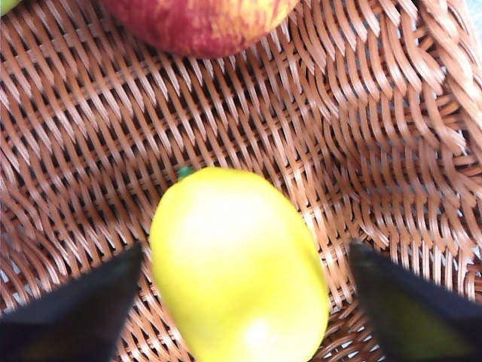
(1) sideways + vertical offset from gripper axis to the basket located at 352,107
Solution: 4.4 cm to the right, 5.1 cm up
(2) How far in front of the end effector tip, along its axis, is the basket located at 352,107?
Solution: roughly 2.9 cm
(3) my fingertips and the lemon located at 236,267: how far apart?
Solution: roughly 4.0 cm
